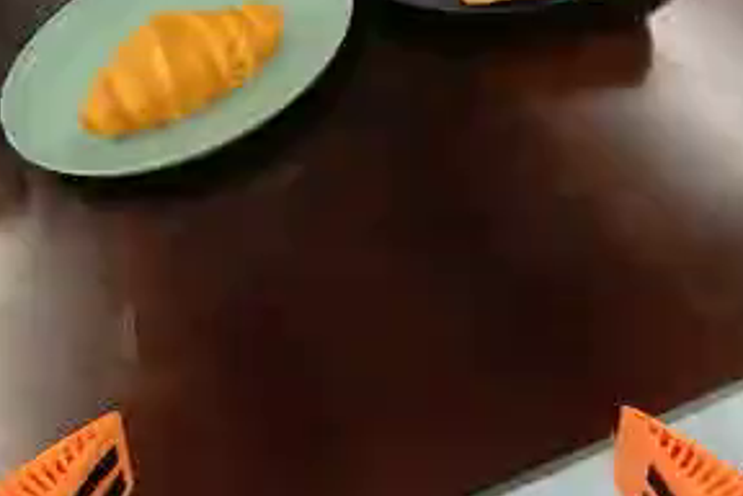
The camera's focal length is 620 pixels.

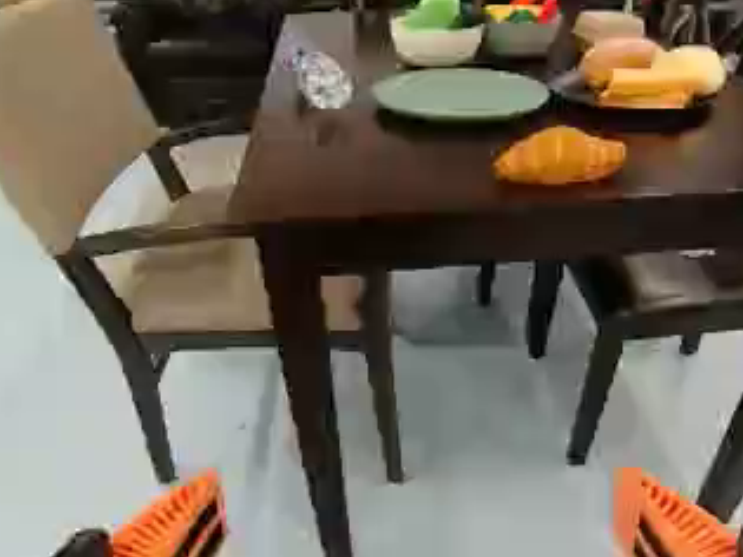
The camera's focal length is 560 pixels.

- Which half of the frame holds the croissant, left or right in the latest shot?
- right
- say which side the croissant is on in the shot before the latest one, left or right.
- left
